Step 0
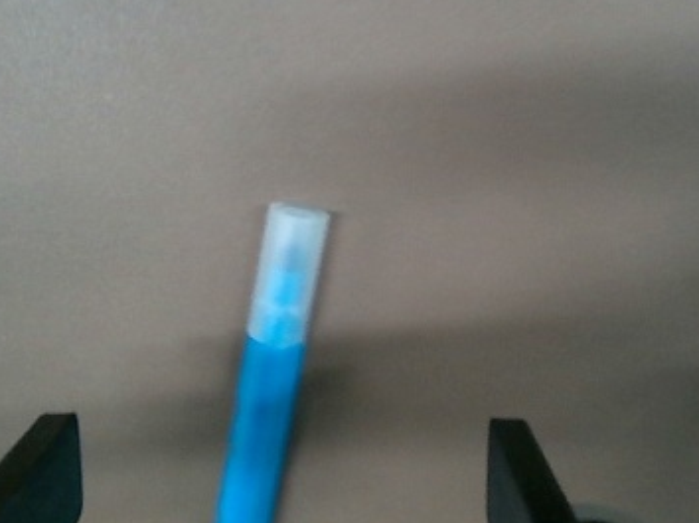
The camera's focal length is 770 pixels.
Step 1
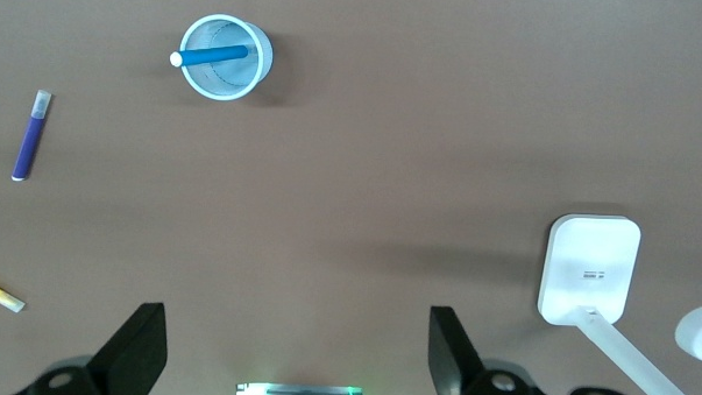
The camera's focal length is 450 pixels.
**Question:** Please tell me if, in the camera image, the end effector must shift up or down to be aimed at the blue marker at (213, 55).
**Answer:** up

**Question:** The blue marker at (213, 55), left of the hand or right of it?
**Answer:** left

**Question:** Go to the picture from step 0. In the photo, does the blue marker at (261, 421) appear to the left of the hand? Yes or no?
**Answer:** Yes.

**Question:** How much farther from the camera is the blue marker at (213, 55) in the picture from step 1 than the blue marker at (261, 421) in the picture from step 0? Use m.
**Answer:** 0.283

